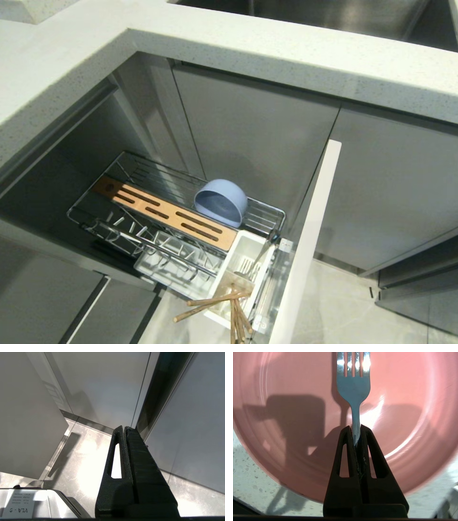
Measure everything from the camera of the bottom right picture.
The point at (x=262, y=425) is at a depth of 12.1 centimetres.
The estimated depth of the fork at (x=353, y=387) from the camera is 11.9 centimetres.
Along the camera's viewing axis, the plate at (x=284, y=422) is 12.8 centimetres out.
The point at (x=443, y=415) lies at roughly 13.9 centimetres from the camera.
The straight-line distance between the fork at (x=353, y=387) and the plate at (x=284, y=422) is 6.5 centimetres.
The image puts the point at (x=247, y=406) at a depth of 11.2 centimetres.
